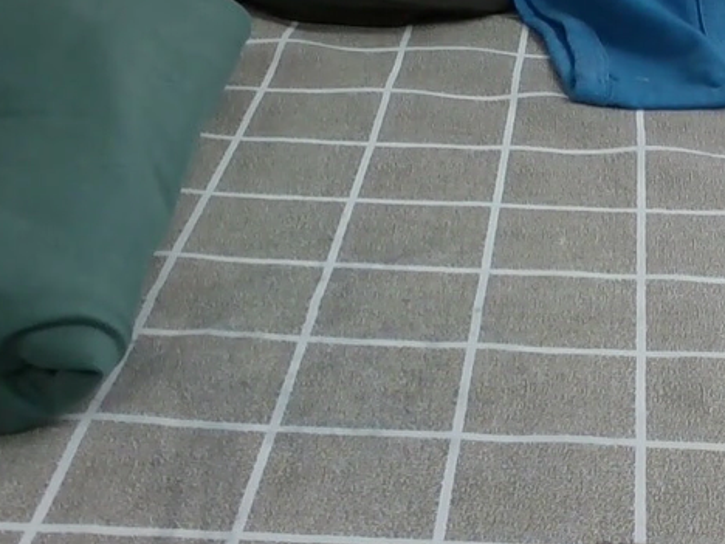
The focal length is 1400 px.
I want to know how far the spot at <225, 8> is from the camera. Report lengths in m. 0.514 meters
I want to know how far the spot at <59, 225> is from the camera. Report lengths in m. 0.378 meters
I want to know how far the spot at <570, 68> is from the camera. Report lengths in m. 0.536 meters
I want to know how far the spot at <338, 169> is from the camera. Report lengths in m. 0.480 meters
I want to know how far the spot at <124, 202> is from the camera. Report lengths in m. 0.399 meters
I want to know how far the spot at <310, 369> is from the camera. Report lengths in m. 0.383 meters
